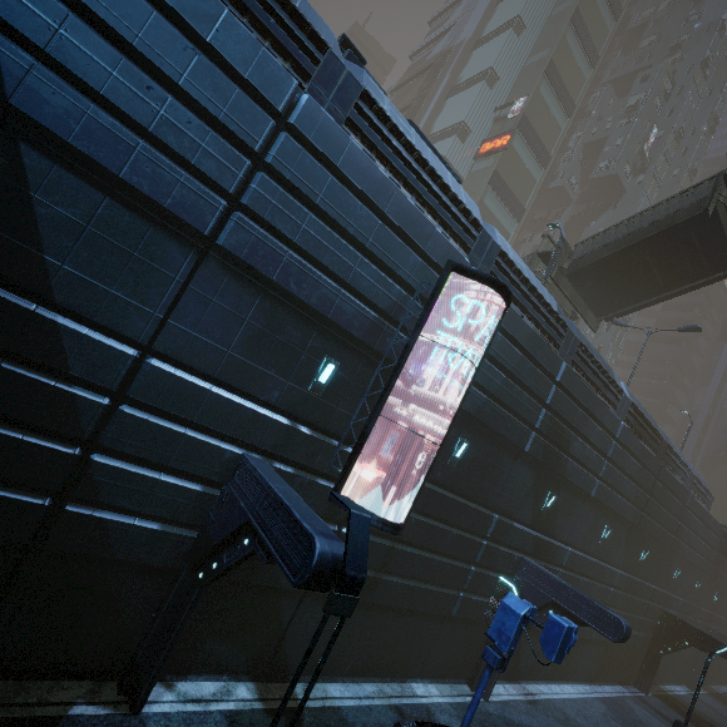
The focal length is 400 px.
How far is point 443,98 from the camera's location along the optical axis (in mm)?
40389

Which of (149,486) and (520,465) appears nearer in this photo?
(149,486)

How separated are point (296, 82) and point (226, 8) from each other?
5.04ft

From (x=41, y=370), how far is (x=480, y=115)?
40484mm

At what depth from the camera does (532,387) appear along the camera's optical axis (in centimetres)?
1369

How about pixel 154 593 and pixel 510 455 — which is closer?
pixel 154 593

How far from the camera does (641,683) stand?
2435 centimetres

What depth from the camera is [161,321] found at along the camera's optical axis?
7504 millimetres

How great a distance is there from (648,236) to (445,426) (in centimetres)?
1337

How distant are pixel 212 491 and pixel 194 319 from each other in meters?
3.53

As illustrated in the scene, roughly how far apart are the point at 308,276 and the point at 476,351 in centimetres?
590

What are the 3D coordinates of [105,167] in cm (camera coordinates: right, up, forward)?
(-410, 312, 633)

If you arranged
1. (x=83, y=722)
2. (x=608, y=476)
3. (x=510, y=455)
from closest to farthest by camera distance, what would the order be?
(x=83, y=722) < (x=510, y=455) < (x=608, y=476)

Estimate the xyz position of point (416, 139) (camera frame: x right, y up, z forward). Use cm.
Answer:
(139, 582, 1045)

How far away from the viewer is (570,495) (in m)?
16.8

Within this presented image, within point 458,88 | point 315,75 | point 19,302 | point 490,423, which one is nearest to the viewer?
point 19,302

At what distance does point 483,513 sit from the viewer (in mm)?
13331

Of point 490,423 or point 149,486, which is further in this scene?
point 490,423

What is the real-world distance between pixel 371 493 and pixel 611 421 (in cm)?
1234

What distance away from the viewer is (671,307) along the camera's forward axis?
62.9 meters

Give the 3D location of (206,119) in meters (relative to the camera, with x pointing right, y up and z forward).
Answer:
(-2.82, 4.37, 7.15)

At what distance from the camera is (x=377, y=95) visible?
9.54 metres

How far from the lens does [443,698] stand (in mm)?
12890
